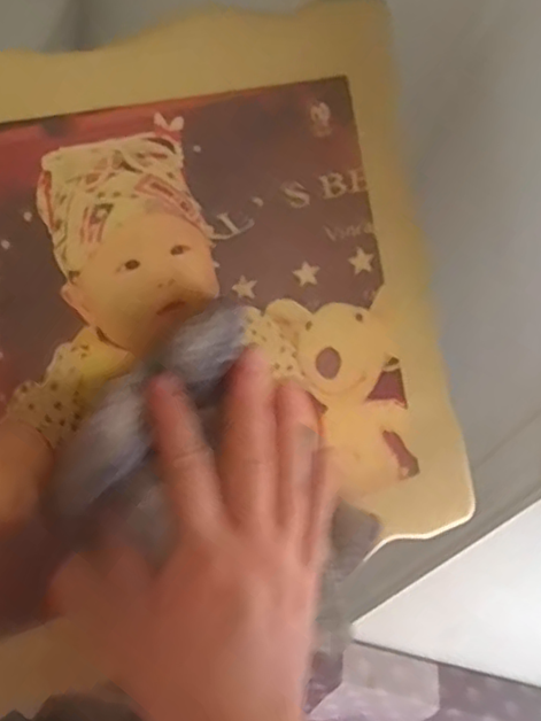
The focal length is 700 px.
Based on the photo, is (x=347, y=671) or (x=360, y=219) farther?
(x=347, y=671)

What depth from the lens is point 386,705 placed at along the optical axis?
66.6 cm

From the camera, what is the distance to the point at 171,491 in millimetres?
265

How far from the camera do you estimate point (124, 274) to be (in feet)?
0.967

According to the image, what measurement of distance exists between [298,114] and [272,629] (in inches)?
8.95

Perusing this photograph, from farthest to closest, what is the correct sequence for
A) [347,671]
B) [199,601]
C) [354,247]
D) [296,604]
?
[347,671] > [354,247] > [296,604] > [199,601]

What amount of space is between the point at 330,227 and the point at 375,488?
129 millimetres

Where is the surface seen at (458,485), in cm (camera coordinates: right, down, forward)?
(9.7, 6.9, 39.7)

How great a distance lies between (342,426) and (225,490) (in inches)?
3.71

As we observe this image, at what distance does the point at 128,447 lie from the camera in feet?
0.853

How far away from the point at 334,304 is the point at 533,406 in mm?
166

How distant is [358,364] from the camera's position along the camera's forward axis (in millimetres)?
360

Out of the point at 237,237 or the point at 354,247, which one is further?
the point at 354,247

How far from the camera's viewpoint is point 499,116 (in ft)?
2.740

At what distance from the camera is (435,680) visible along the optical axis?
0.662 meters

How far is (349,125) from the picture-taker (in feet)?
1.183

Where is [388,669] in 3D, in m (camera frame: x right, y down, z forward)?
(0.109, 0.294, 0.667)

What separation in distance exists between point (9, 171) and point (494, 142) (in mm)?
682

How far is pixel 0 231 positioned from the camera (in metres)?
0.266

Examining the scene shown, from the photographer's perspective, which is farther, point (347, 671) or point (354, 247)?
point (347, 671)

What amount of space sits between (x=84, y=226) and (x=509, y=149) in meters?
0.661

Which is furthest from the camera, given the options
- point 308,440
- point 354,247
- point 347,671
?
point 347,671

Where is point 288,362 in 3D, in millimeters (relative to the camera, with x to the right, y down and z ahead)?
(6, 2, 338)
